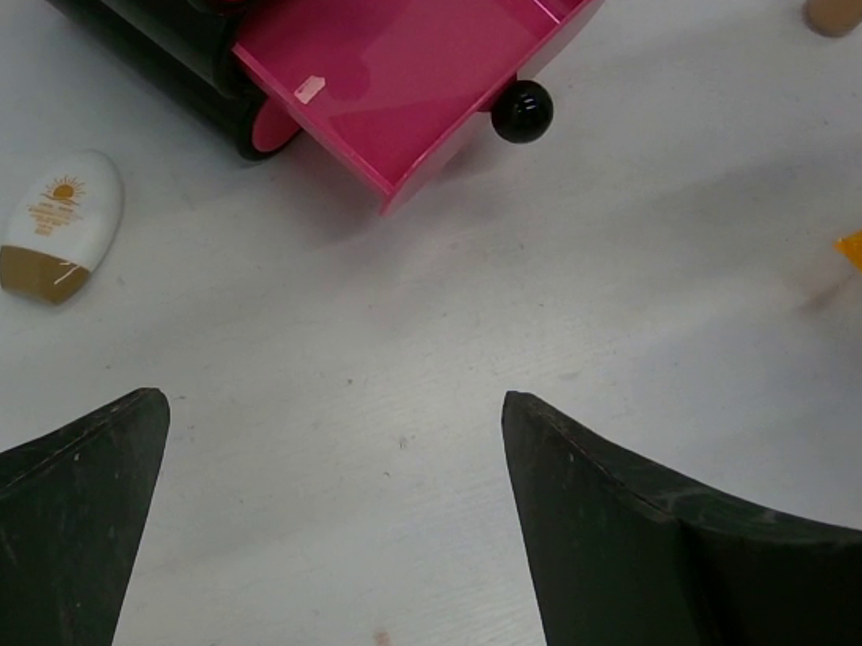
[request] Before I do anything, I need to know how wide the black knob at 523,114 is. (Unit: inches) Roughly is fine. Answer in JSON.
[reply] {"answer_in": 1}
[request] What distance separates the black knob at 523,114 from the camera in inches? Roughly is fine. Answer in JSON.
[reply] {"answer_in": 12}
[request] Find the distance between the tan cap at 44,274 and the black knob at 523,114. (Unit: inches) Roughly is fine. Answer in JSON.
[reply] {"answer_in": 11}
